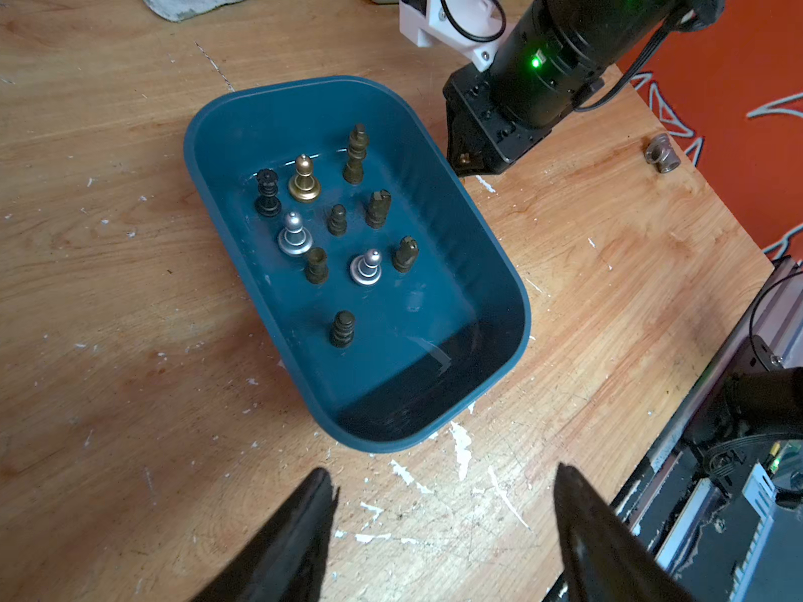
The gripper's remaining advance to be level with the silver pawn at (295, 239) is 18.4 cm.
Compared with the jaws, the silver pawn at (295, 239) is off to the left.
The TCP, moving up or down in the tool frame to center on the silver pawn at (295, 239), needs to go 0.5 cm up.
